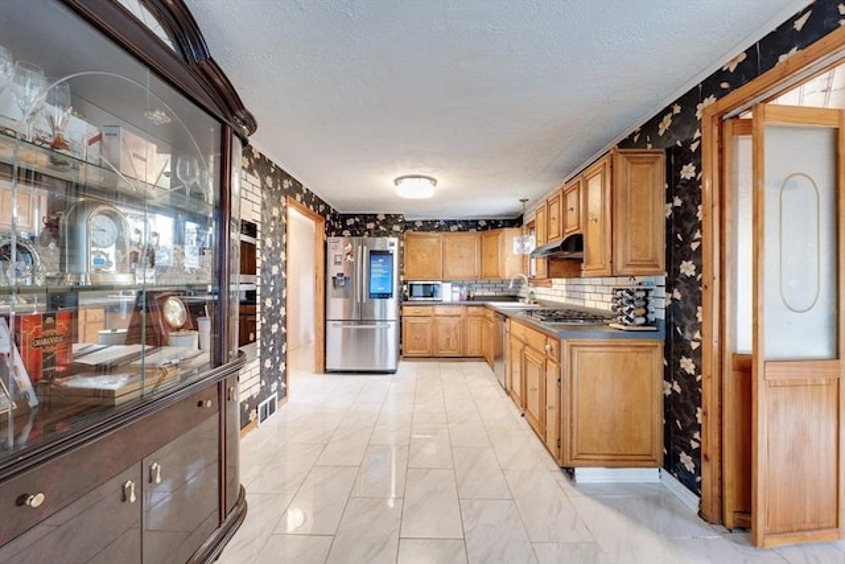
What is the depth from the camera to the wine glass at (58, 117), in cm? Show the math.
Edge pixels: (60, 82), (58, 151)
Physical span across the line of sight ≈ 21.0 cm
Apparent span = √((60 - 58)² + (151 - 82)²) = 69 px
Focal length ≈ 360 px
Depth = focal length × physical span / apparent span = 360 × 21.0 / 69 = 109.6 cm
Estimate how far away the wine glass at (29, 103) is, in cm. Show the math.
Edge pixels: (29, 63), (29, 137)
Physical span across the line of sight ≈ 21.1 cm
Apparent span = 137 - 63 = 74 px
Depth = focal length × physical span / apparent span = 360 × 21.1 / 74 = 102.6 cm
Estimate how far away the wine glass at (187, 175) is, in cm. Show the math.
Edge pixels: (189, 157), (186, 194)
Physical span across the line of sight ≈ 16.3 cm
Apparent span = √((189 - 186)² + (194 - 157)²) = 37 px
Depth = focal length × physical span / apparent span = 360 × 16.3 / 37 = 158.6 cm
